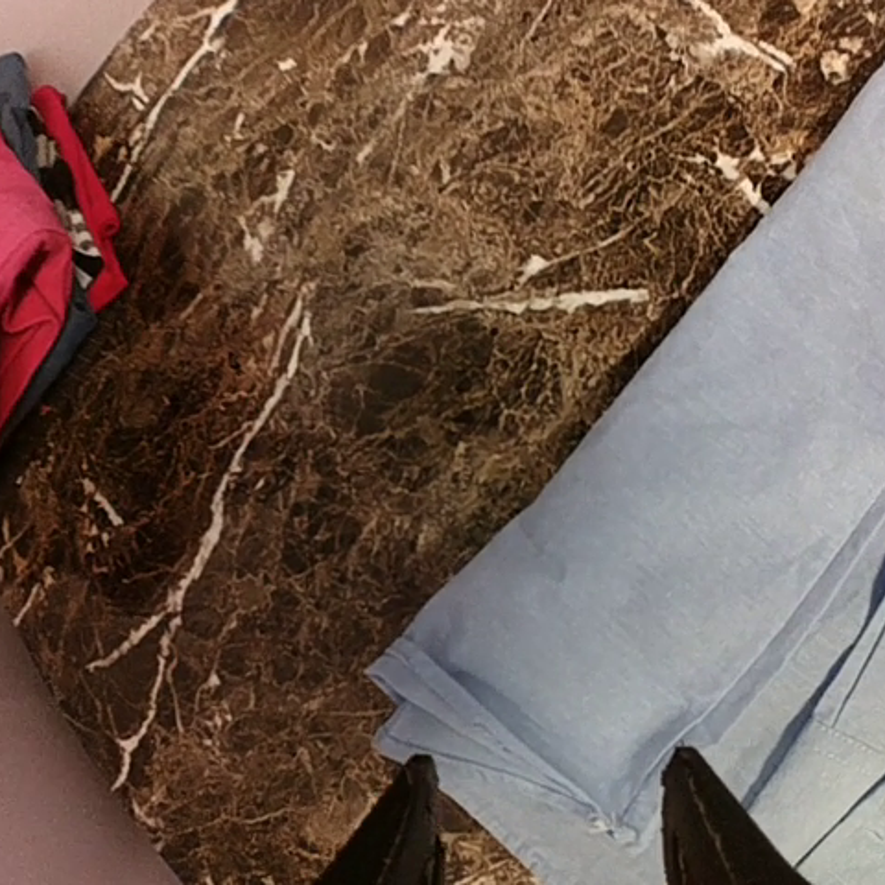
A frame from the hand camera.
Which way must the camera pan, right or left, for the fabric at (98, 211) to leave the frame without ever passing the middle? Answer: right
If a printed copy of the photo were rotated by 180 degrees twice, where would the fabric at (98, 211) be, right or left? Answer: left
